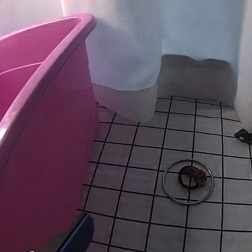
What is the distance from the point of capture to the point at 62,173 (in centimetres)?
22.0

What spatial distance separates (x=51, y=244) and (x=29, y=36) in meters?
0.298

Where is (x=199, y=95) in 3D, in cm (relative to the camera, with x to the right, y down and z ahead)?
(13.6, -6.0, 36.2)

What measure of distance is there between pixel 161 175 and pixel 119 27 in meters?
0.208

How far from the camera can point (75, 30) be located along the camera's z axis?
0.196 metres

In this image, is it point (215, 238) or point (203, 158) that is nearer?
point (215, 238)

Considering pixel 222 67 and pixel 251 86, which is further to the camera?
pixel 222 67

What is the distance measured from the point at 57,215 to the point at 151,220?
0.391 ft

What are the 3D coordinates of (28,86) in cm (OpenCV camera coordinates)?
(-7.5, -3.1, 13.8)

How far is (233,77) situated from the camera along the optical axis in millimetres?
306

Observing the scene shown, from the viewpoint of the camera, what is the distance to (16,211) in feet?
0.432

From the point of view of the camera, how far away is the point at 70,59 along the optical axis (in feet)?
0.668

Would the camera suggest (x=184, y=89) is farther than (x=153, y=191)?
Yes

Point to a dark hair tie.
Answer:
(191,176)

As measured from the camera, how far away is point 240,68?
250 millimetres

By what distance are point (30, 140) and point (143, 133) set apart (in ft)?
0.681

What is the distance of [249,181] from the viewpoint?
0.795 feet

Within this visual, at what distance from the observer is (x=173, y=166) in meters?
0.282
